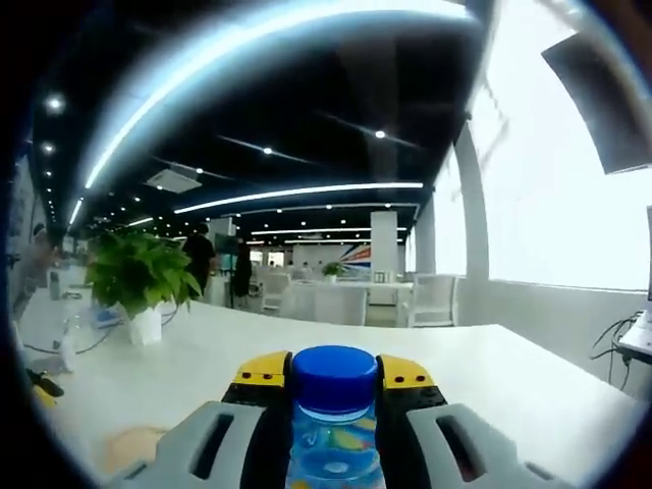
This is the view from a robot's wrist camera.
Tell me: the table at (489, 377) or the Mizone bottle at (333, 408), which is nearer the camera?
The Mizone bottle, it seems.
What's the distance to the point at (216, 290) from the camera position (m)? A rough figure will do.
Maybe 3.5 m.
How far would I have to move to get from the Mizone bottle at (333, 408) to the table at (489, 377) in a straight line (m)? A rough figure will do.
Around 0.5 m.
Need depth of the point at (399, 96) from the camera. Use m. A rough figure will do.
About 2.0 m from the camera.
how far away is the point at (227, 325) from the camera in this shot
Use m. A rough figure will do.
0.8 m from the camera.
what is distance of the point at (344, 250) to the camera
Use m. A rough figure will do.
Close to 4.8 m.
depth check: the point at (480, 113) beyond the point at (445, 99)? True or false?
false
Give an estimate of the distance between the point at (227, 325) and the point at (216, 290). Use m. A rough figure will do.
They're about 3.2 m apart.
